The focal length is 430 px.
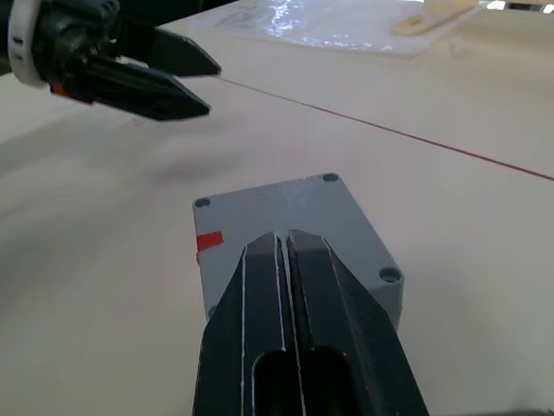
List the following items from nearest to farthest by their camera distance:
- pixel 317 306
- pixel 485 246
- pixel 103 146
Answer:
pixel 317 306 → pixel 485 246 → pixel 103 146

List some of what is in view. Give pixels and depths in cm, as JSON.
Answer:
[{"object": "lid", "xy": [277, 210], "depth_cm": 15.7}]

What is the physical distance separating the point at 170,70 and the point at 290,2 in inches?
18.58

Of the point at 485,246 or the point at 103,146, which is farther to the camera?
the point at 103,146

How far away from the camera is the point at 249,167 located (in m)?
0.309

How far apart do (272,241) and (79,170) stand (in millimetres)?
263

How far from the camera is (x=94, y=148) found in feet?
1.111

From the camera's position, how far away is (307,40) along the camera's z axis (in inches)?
20.59

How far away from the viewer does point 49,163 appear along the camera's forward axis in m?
0.320

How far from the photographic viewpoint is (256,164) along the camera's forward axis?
0.311m

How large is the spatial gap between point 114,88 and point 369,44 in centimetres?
34.6

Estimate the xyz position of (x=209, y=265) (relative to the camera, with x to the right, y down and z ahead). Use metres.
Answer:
(-0.022, 0.018, 0.134)

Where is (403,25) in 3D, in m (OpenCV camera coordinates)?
(0.150, -0.217, 0.510)

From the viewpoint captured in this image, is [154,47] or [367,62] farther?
[367,62]

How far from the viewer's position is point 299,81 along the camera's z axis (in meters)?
0.424

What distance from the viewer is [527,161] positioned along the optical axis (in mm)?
279

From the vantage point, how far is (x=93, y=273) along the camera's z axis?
228 millimetres

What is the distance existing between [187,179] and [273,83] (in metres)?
0.174
